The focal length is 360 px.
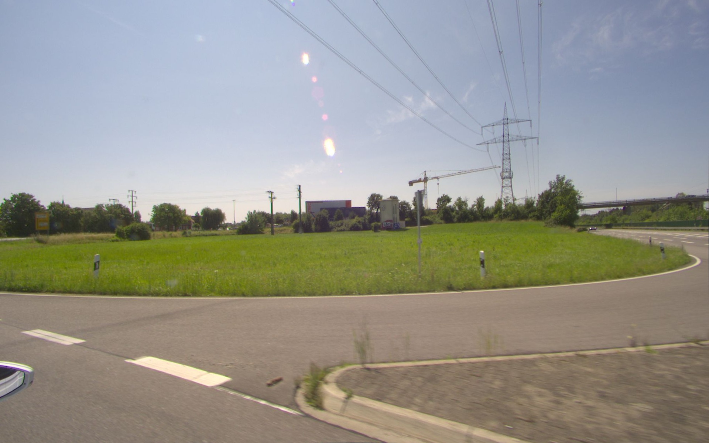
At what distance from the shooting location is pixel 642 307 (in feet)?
23.6

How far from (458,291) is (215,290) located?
655 centimetres

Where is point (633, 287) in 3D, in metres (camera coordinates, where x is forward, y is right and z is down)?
(9.97, 7.65, 1.56)

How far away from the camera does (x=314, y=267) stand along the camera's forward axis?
17.4 metres

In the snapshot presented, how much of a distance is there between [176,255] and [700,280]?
29207 millimetres

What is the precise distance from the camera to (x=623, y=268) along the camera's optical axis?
43.0 feet

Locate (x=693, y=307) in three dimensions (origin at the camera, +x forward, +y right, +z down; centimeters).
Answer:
(710, 664, 149)

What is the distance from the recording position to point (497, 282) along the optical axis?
10.3 metres

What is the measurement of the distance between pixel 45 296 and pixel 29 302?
2.75 ft

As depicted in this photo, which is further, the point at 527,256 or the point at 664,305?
the point at 527,256

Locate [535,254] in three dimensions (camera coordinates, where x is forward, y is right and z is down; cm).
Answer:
(2363, 1176, 167)

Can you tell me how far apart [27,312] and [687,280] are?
56.1 ft

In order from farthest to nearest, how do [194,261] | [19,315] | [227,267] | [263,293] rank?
[194,261]
[227,267]
[263,293]
[19,315]

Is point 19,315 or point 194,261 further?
point 194,261

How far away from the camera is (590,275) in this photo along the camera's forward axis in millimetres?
11789

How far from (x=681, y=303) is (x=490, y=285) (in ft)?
13.1

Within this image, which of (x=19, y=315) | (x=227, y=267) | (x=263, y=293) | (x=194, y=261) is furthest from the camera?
(x=194, y=261)

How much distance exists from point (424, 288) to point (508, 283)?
2498 mm

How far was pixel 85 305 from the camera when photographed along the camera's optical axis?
8037 millimetres

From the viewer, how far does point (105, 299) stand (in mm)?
8818

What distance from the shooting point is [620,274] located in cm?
1214

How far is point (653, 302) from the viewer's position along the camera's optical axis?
303 inches
